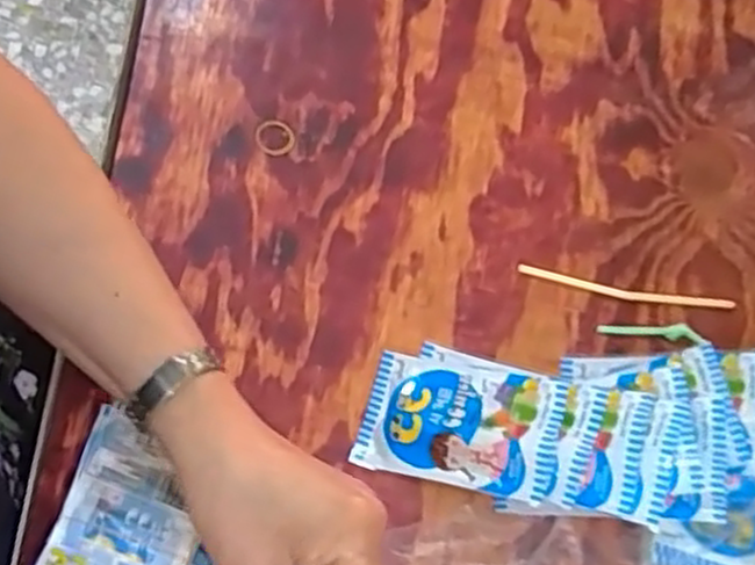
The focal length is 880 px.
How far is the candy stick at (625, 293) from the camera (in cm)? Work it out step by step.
Edge pixels: (517, 271), (733, 309)
Actual size: about 12.7 cm
Size in the image = sqrt((733 - 517)^2 + (309 - 271)^2) = 219 px
Distance from the camera = focal length * actual size / size in the image = 880 * 12.7 / 219 = 51.0 cm
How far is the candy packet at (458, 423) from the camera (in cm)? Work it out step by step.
Edge pixels: (367, 401), (558, 444)
Actual size: about 10.4 cm
Size in the image = sqrt((558 - 367)^2 + (444 - 401)^2) = 196 px
Distance from the camera = focal length * actual size / size in the image = 880 * 10.4 / 196 = 46.7 cm
